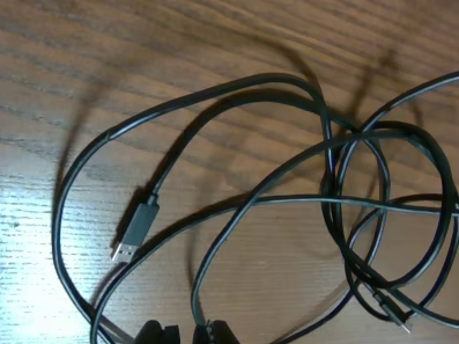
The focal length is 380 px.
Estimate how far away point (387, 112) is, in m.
0.24
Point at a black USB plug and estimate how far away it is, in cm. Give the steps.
Position in the image: (139, 219)
Opposite edges: (121, 221), (146, 233)
Span in the image = √((146 - 121)² + (233 - 221)²) = 28 px
Real span ≈ 1.6 cm
Depth = focal length × real span / span in the image = 380 × 1.6 / 28 = 21.7 cm
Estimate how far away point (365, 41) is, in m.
0.21
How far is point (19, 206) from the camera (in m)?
0.19
